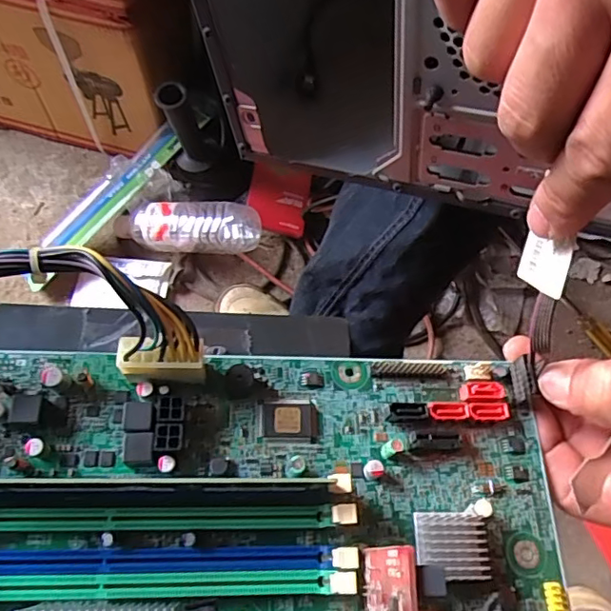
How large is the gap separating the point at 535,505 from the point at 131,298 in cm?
17.8

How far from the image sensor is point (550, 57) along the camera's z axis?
0.14 metres

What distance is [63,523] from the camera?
0.20 meters

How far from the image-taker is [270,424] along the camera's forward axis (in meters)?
0.22

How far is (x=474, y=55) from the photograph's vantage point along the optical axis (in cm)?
15.8

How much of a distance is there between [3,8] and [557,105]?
0.74m

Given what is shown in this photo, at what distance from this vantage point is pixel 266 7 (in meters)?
0.34

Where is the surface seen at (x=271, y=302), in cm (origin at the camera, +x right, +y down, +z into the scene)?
(-4.5, -0.4, 73.7)

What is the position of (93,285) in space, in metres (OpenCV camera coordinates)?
(-0.304, -0.028, 0.788)

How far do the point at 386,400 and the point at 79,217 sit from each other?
677 millimetres

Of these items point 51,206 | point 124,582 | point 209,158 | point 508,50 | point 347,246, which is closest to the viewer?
point 508,50

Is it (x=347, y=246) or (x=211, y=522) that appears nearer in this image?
(x=211, y=522)

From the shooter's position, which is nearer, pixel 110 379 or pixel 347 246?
pixel 110 379

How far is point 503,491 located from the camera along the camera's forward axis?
0.22 metres

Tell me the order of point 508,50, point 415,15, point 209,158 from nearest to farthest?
point 508,50 < point 415,15 < point 209,158

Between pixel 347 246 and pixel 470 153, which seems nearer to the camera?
pixel 470 153

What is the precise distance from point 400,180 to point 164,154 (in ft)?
1.86

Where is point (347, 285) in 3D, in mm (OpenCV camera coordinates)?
(40, -18, 519)

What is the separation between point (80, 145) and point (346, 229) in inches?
22.86

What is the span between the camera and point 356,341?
0.55m

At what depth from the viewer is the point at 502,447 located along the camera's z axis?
0.756ft

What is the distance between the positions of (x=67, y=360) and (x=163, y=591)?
97 millimetres

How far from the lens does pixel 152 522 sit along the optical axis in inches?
7.85
